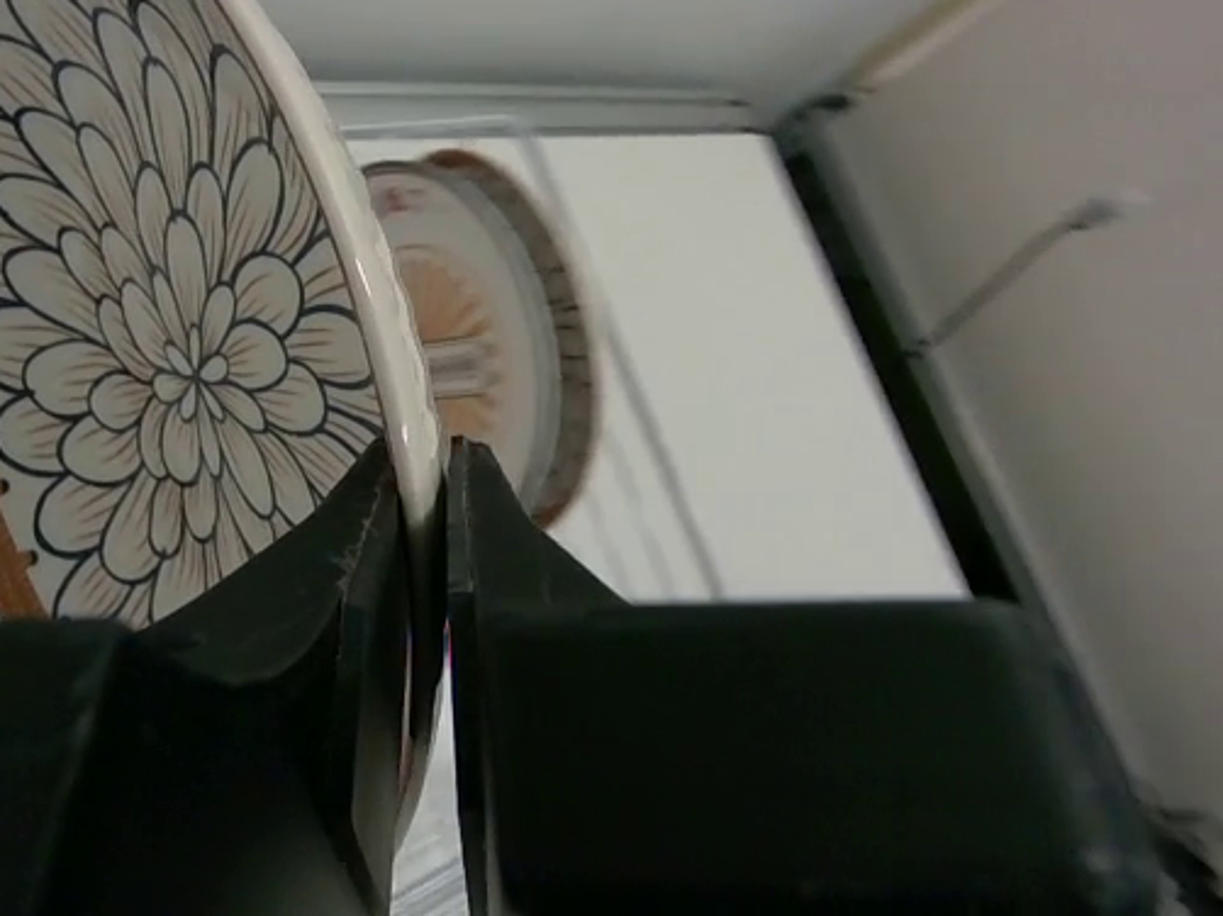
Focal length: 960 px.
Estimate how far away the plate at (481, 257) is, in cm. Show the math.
Physical span ~ 18.0 cm
Edge pixels: (446, 152), (560, 512)
Span in pixels = sqrt((560 - 446)**2 + (512 - 152)**2) = 378 px
Depth = focal length * physical span / span in pixels = 960 * 18.0 / 378 = 45.7 cm
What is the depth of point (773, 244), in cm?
83.8
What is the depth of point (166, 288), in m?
0.198
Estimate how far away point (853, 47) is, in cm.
98.0
